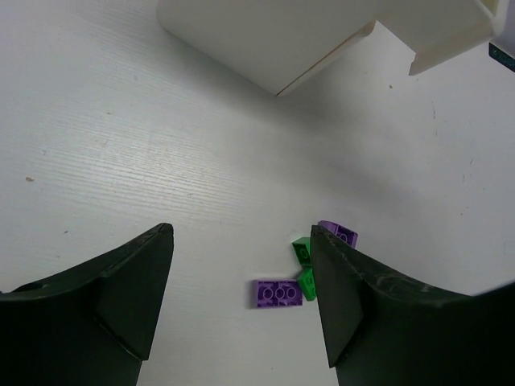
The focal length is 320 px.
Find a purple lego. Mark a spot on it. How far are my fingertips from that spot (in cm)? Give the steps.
Where the fingertips would meet: at (240, 231), depth ≈ 14.9 cm
Purple lego: at (272, 293), depth ≈ 37.3 cm
Ahead = object depth - fingertip depth = 37.3 - 14.9 = 22.4 cm
Right of the fingertips ≈ 3.0 cm
Down from the fingertips ≈ 9.8 cm
Straight-line distance = √(ahead² + right² + down²) = √(22.4² + 3.0² + 9.8²) = 24.6 cm
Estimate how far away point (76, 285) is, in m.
0.075
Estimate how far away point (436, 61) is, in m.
0.303
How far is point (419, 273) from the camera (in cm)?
51.0
